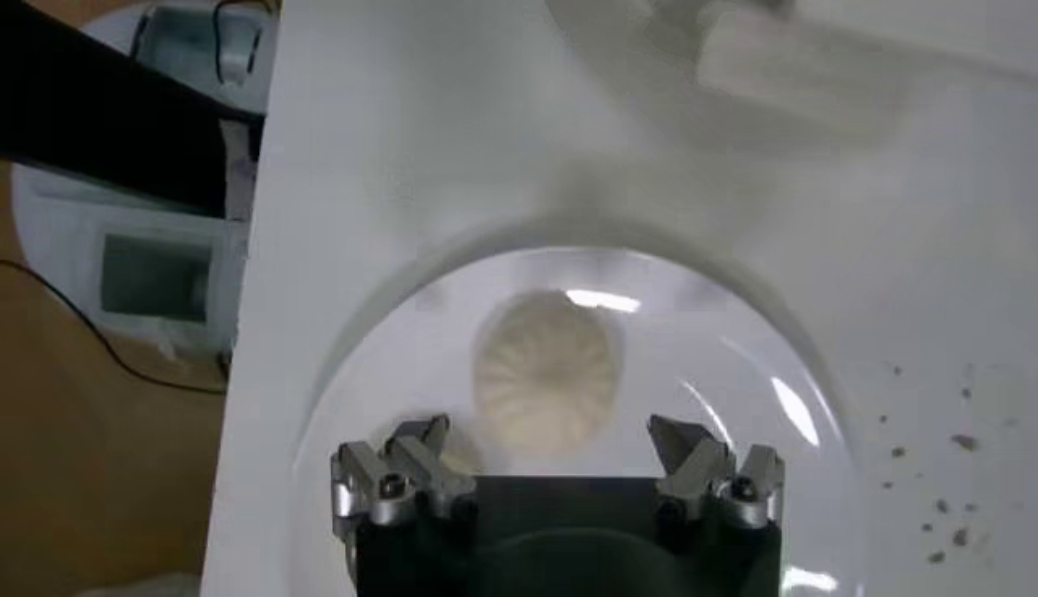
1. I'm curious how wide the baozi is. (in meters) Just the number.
0.087
